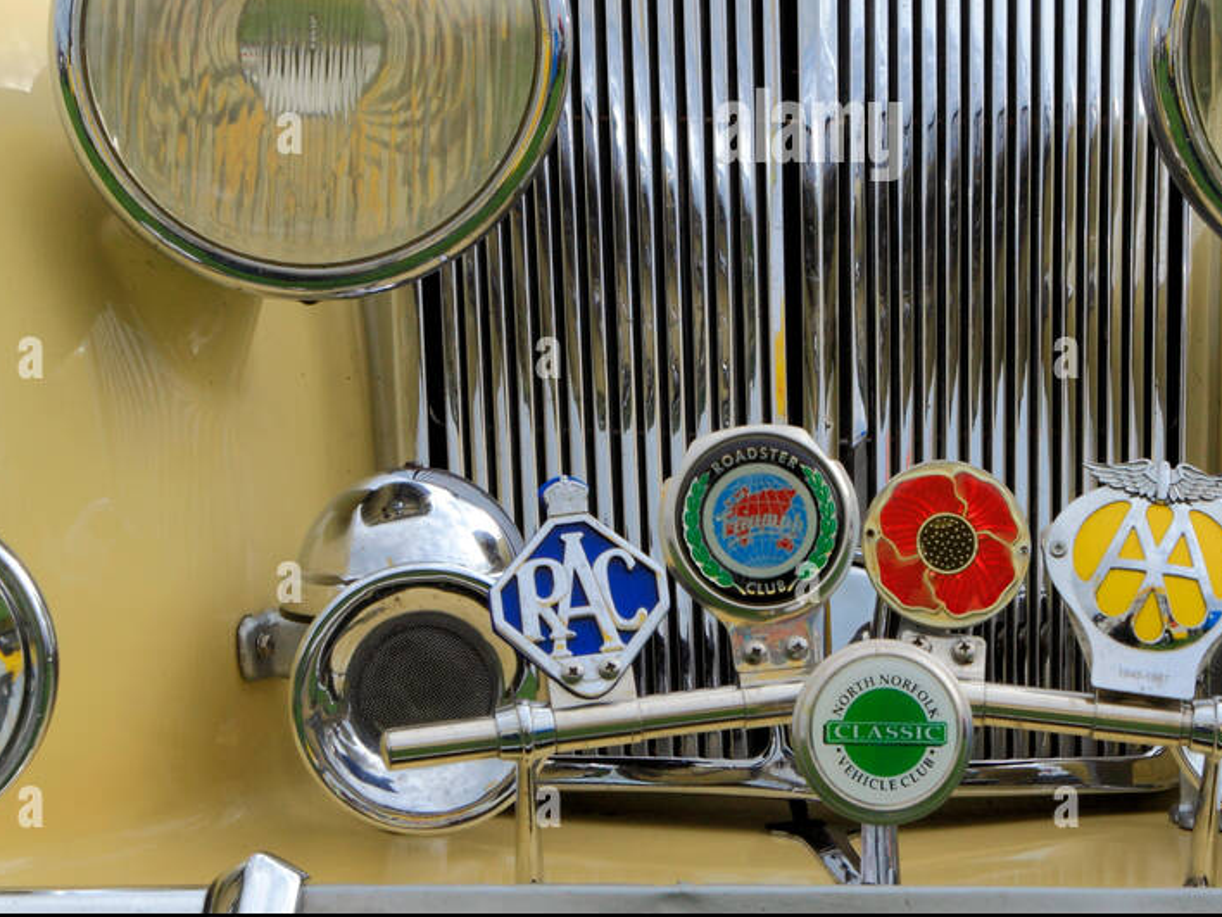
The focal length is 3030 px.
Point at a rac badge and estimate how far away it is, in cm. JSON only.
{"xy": [579, 596], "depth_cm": 157.3}
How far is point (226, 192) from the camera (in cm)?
160.5
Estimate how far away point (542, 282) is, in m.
1.84
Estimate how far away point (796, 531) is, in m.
1.56
